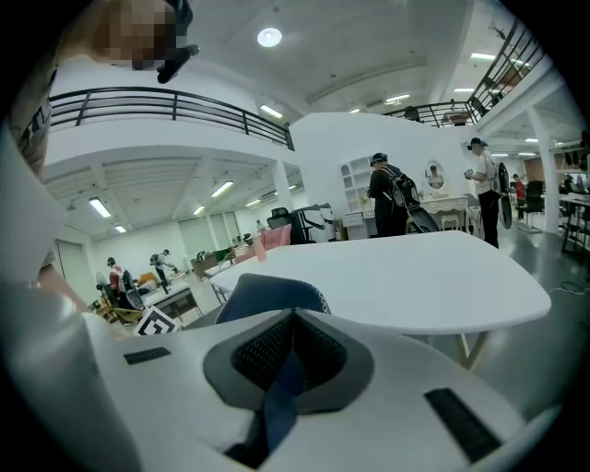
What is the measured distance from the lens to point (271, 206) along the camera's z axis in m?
6.403

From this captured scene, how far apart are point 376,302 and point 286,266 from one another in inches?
16.35

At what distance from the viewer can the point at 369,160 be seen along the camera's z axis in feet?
8.501

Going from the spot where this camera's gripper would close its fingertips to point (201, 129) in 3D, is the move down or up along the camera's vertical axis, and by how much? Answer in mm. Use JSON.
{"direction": "up", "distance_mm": 1785}

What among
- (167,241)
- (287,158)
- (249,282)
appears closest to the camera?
(249,282)

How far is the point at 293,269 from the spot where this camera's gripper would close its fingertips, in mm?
462

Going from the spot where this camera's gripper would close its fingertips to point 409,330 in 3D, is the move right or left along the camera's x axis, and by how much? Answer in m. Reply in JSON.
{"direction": "right", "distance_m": 0.193}

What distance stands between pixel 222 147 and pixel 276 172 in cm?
143.8

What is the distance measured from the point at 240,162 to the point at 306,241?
252.7 centimetres

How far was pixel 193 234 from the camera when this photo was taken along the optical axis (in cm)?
476.1

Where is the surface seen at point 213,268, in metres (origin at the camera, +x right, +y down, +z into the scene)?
(-1.323, 0.462, 2.074)

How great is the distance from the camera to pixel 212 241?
5.277m

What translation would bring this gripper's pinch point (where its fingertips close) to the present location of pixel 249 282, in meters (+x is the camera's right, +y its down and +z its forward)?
(-0.112, 0.059, 0.247)

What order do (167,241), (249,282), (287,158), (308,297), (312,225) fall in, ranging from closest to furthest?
(308,297) < (249,282) < (312,225) < (287,158) < (167,241)

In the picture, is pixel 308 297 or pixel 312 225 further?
pixel 312 225

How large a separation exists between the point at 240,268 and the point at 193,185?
3.402 meters

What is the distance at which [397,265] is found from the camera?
36.1cm

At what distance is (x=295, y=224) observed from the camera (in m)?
2.626

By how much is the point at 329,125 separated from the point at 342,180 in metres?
1.525

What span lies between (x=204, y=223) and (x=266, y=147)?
4075 mm

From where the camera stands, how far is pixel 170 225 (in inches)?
166.76

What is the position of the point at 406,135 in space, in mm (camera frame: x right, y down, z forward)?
(2450, -2309, 2086)

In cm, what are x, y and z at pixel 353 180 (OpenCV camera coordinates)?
(136.0, -137.9, 287.1)

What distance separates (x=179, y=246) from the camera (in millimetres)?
4520

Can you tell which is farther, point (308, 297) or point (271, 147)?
point (271, 147)

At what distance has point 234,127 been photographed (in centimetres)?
233.0
